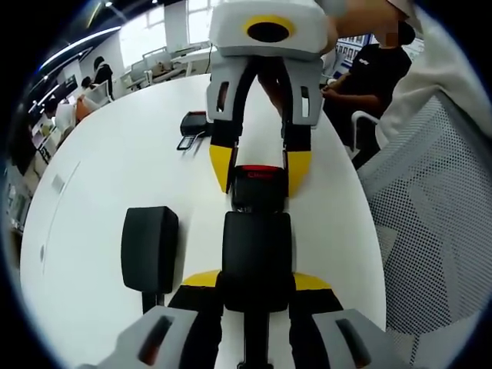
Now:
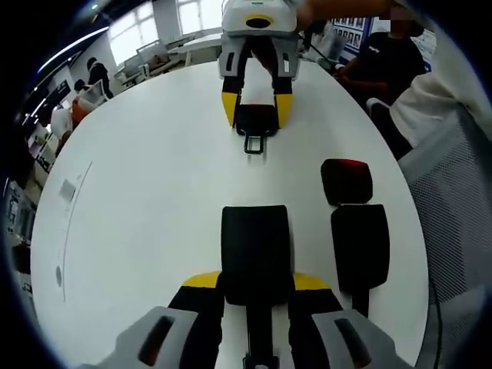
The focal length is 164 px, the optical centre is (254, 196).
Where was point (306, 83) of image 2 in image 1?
hidden
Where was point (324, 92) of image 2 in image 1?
hidden
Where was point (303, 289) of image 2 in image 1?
on the gripper
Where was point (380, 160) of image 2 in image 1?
[329, 165]
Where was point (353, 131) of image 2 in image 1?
hidden
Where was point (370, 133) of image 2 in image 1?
[326, 138]
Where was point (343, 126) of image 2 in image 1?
hidden
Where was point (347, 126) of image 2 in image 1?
hidden
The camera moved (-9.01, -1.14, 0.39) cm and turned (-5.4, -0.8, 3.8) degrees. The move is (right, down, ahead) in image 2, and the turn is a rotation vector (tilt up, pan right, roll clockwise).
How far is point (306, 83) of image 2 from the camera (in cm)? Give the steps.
In image 1: hidden, so can't triangulate
Estimated depth ≈ 29.1 cm
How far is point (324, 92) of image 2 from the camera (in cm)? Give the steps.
In image 1: hidden, so can't triangulate
Estimated depth ≈ 27.2 cm
